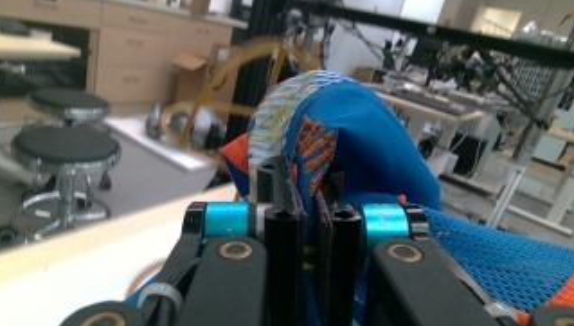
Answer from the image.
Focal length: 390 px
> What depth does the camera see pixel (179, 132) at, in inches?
96.9 in or so.
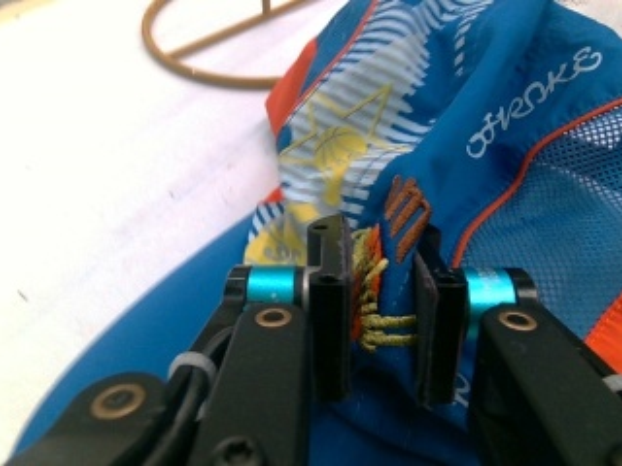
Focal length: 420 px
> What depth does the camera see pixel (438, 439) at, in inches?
3.7 in or so.
